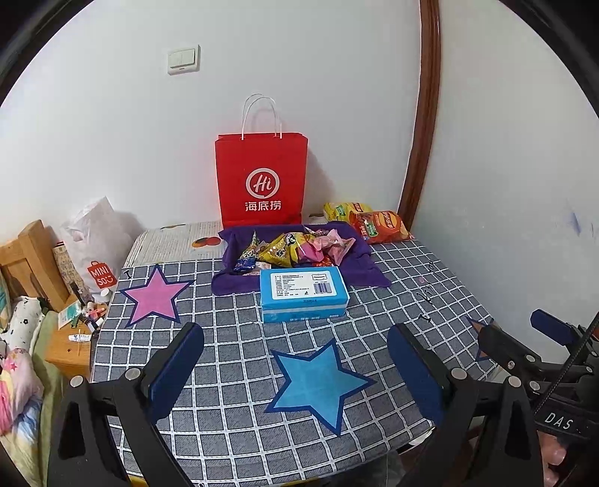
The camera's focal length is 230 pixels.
* **the blue-and-white rectangular box end-to-end length:** 0.15 m.
* **the blue-and-white rectangular box camera range:** 0.40 m.
* **width of the blue-and-white rectangular box:** 0.10 m.
